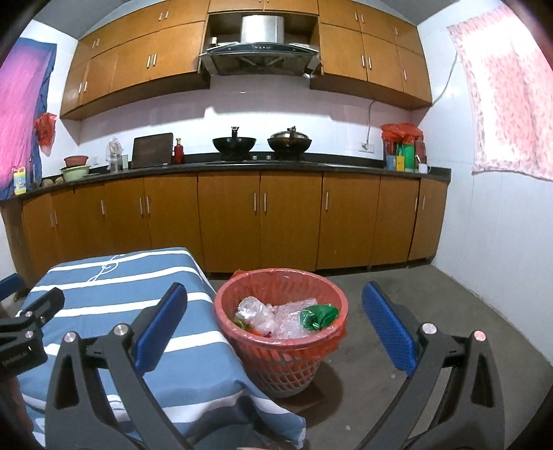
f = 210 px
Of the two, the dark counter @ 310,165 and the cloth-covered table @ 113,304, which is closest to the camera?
The cloth-covered table
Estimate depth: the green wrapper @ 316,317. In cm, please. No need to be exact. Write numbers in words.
Forty centimetres
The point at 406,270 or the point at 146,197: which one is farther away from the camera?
The point at 406,270
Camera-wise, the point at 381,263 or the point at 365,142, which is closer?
The point at 381,263
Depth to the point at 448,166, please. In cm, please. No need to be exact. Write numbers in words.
One hundred twenty-eight centimetres
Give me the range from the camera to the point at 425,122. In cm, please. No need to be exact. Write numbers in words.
One hundred forty-six centimetres
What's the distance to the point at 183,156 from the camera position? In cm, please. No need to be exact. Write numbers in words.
One hundred sixty-two centimetres
